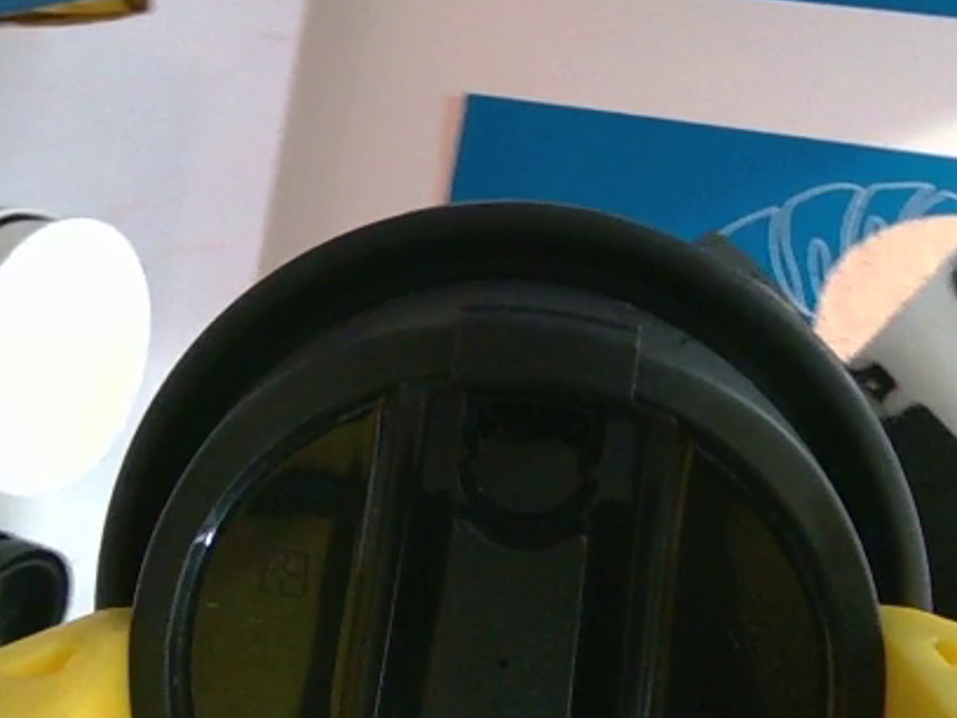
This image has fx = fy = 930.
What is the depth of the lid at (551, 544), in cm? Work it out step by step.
Actual size ≈ 6.3 cm
Opposite edges: (151, 544), (859, 544)
Size in the image = 859 - 151 = 708 px
Depth = focal length × actual size / size in the image = 930 × 6.3 / 708 = 8.3 cm
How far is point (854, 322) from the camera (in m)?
0.74
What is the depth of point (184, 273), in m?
0.64
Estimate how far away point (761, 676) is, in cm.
8.3
